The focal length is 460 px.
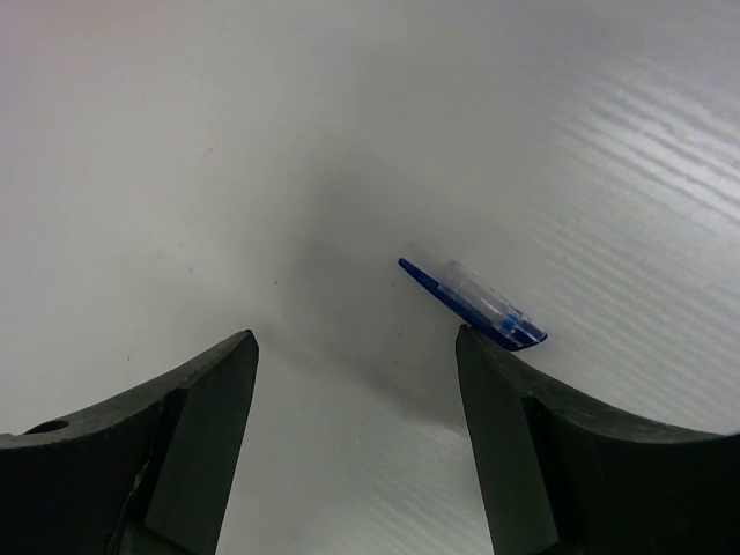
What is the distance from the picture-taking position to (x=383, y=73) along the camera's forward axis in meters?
0.148

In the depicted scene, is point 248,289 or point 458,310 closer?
point 458,310

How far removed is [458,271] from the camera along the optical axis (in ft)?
0.489

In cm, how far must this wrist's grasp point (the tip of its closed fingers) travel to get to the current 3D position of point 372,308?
1.5

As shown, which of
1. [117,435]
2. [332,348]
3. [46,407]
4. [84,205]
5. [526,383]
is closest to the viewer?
[117,435]

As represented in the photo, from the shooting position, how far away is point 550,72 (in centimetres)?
13.4

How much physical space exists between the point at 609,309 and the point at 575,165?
0.145ft

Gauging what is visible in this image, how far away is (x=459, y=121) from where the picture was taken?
0.143 metres

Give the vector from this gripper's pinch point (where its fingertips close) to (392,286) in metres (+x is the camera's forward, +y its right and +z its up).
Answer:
(0.007, 0.012, 0.017)

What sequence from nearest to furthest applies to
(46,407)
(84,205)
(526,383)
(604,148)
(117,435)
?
(117,435)
(526,383)
(604,148)
(84,205)
(46,407)

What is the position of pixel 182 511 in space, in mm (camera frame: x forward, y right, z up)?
(91, -38, -47)

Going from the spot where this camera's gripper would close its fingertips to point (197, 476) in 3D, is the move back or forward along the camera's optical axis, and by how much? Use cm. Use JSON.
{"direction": "back", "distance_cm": 5.1}

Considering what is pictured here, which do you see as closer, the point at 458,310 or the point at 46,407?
the point at 458,310

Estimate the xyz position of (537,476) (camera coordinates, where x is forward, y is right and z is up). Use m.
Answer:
(0.079, 0.029, -0.034)

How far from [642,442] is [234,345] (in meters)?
0.103

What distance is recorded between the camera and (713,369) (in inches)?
5.17

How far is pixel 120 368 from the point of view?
197 mm

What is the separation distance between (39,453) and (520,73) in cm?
14.4

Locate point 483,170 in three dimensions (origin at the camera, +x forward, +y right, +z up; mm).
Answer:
(143, 35, 34)

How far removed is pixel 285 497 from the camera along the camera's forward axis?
181mm

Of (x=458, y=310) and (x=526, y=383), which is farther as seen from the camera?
(x=458, y=310)

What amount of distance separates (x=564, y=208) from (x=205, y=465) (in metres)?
0.120

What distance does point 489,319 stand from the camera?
0.485 feet

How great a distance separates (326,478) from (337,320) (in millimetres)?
62

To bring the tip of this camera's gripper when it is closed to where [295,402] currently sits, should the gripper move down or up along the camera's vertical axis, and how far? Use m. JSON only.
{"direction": "down", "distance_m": 0.027}

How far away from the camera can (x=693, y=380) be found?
13.3 cm
